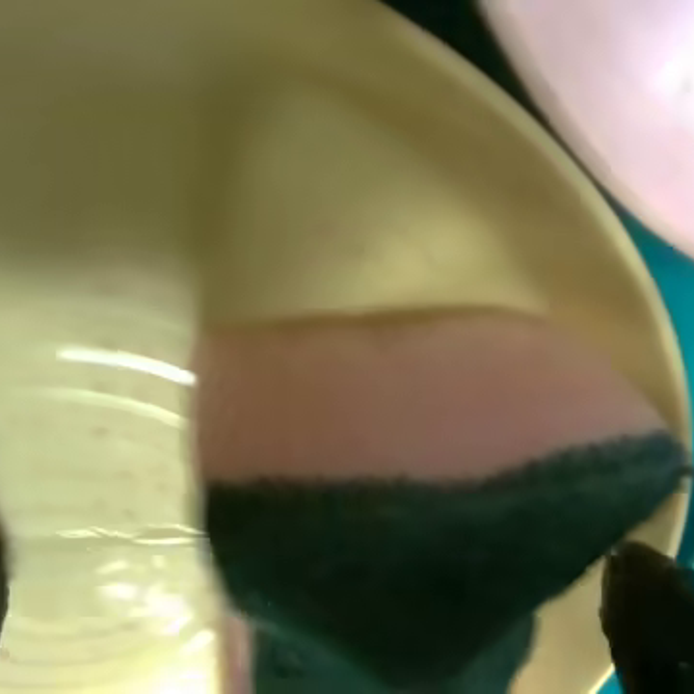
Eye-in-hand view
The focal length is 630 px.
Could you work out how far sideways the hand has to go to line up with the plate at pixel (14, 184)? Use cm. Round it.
left: 3

